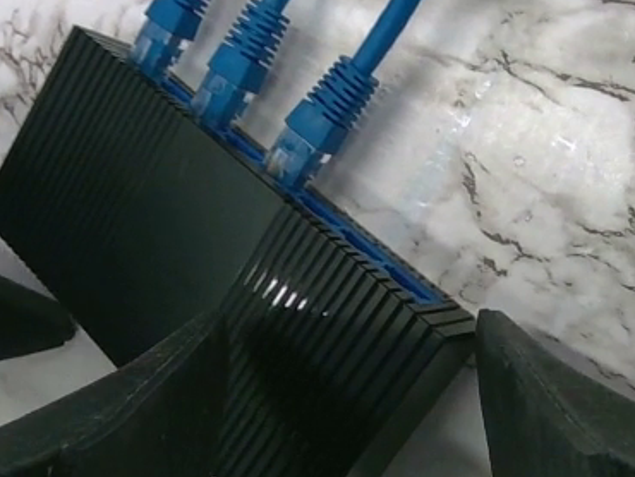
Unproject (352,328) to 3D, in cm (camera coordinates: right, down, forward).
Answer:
(0.8, 1.9, 14.5)

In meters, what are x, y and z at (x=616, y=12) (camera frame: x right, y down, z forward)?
(0.068, -0.051, 0.146)

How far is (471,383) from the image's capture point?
6.22 inches

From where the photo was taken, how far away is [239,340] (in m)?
0.160

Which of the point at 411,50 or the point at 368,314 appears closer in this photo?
the point at 368,314

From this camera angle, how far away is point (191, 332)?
13.2 centimetres

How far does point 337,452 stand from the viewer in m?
0.145

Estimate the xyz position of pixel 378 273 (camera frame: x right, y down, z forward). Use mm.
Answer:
(13, 8, 146)

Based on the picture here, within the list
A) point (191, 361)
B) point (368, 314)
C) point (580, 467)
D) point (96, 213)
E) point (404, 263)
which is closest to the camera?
point (580, 467)

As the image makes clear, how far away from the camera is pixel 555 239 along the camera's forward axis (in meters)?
0.150

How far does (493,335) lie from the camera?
12.2 centimetres

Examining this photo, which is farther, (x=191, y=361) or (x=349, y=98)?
(x=349, y=98)

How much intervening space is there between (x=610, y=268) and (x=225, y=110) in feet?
0.334

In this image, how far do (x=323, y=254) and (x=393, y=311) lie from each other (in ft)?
0.069

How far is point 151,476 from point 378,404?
2.19 inches

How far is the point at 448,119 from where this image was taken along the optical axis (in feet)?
0.542

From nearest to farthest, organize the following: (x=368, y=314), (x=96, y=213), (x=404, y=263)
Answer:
(x=368, y=314) < (x=404, y=263) < (x=96, y=213)

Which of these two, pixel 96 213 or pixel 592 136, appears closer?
pixel 592 136

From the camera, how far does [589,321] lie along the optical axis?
14.5cm

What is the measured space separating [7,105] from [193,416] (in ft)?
0.581

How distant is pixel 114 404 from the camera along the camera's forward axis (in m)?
0.095

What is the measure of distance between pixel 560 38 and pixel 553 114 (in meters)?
0.018

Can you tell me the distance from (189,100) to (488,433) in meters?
0.121
